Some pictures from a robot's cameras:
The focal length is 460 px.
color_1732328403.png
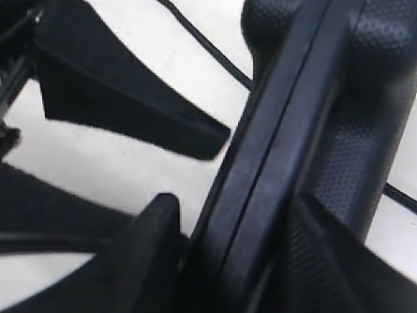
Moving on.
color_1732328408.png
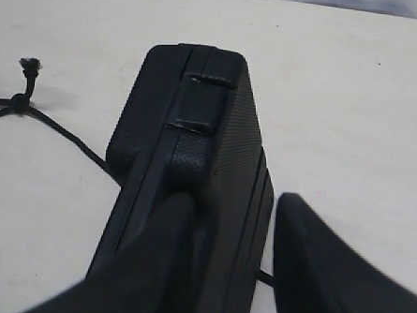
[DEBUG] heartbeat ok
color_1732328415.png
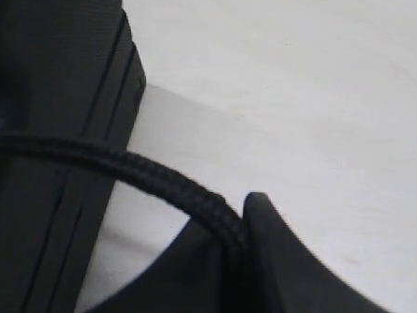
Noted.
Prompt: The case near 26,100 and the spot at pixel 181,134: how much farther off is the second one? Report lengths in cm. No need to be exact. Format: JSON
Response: {"result_cm": 19}

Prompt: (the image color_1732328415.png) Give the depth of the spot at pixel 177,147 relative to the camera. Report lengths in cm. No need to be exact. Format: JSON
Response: {"result_cm": 34}

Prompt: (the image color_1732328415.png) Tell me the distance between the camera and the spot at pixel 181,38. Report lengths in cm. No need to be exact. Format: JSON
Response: {"result_cm": 37}

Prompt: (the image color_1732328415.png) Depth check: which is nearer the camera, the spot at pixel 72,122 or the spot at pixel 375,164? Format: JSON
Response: {"result": "spot at pixel 72,122"}

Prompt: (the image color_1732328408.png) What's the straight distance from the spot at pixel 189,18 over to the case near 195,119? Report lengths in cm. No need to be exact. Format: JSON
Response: {"result_cm": 37}

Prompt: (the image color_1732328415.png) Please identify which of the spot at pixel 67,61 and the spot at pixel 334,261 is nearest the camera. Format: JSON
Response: {"result": "spot at pixel 67,61"}

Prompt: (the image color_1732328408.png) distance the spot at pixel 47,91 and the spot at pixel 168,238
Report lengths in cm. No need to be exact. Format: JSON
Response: {"result_cm": 50}

